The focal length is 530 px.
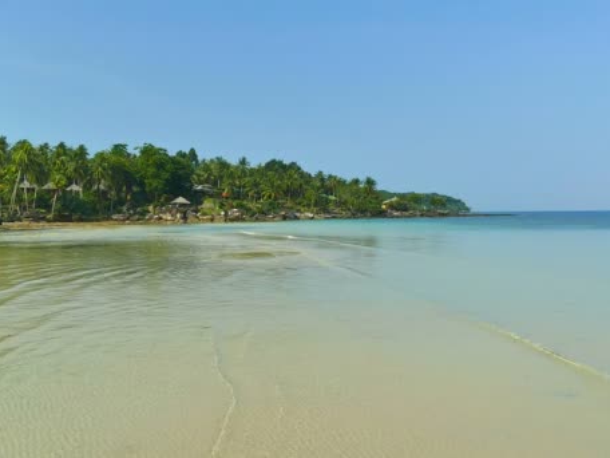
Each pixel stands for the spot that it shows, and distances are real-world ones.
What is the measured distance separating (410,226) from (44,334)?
71078 millimetres

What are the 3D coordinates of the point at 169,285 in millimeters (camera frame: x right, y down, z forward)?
(-3425, 1443, 13703)

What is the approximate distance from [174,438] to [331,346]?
3.38 metres

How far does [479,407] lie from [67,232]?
178ft

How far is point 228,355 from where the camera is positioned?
6.79 m

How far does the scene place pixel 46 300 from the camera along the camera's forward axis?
1132cm

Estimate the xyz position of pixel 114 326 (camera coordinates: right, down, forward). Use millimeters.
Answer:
(-3040, 1555, 8713)

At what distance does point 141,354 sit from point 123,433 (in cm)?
263

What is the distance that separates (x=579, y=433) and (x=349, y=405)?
1985 millimetres

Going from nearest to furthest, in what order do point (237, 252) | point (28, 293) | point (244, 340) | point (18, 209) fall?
point (244, 340), point (28, 293), point (237, 252), point (18, 209)

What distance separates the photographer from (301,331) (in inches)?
325

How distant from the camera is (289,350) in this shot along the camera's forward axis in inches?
278

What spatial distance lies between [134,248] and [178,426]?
2559 cm

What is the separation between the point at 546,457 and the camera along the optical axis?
3.84m

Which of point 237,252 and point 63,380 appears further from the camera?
point 237,252

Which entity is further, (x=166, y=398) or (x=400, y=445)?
(x=166, y=398)

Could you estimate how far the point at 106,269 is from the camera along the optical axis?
17.5 meters

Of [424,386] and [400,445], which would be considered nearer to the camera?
[400,445]

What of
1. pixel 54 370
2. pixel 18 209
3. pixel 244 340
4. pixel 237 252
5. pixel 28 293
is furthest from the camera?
pixel 18 209

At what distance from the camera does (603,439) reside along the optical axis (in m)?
4.13

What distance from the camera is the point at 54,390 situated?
545 centimetres

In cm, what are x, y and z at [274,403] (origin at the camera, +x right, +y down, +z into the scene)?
(-28, 163, 497)

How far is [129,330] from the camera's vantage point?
27.5ft
